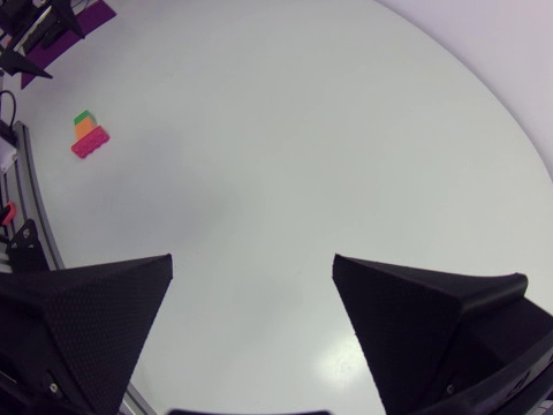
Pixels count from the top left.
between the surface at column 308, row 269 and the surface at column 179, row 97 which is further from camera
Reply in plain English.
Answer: Seen from the camera, of the surface at column 308, row 269 and the surface at column 179, row 97 the further one is the surface at column 179, row 97.
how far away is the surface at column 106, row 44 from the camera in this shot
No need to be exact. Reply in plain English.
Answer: From the lens, the surface at column 106, row 44 is about 0.43 m away.
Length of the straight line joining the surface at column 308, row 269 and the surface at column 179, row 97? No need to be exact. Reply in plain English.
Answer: The real-world distance between the surface at column 308, row 269 and the surface at column 179, row 97 is approximately 0.32 m.
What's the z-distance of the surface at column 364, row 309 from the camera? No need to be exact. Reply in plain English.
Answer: In camera coordinates, the surface at column 364, row 309 has a depth of 0.09 m.
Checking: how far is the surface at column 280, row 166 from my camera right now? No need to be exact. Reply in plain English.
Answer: Along the camera's viewing axis, the surface at column 280, row 166 is 0.34 m out.
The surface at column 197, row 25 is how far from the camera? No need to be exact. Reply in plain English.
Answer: From the lens, the surface at column 197, row 25 is about 0.44 m away.
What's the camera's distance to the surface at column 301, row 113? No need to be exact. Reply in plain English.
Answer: The distance from the camera to the surface at column 301, row 113 is 0.37 m.
